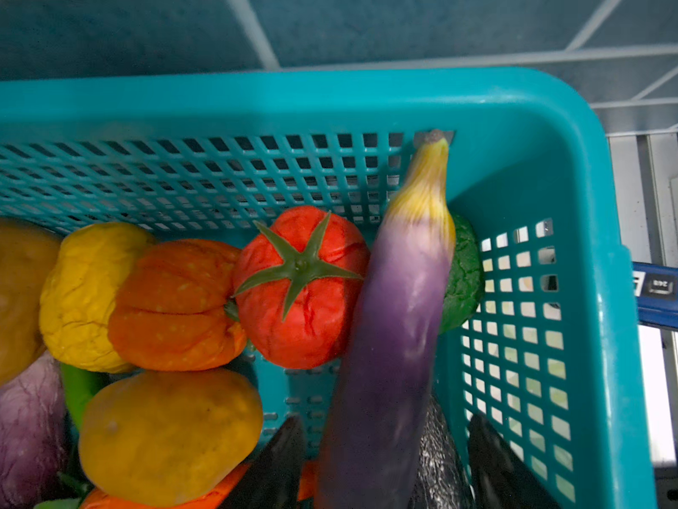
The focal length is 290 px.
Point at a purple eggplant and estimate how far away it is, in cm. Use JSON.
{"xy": [370, 444], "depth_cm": 10.7}
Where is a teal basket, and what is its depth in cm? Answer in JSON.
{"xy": [186, 156], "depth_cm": 12.6}
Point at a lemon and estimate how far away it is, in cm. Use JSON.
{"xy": [99, 253], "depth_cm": 15.2}
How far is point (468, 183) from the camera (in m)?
0.149
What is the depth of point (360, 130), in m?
0.115
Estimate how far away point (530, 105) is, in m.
0.103
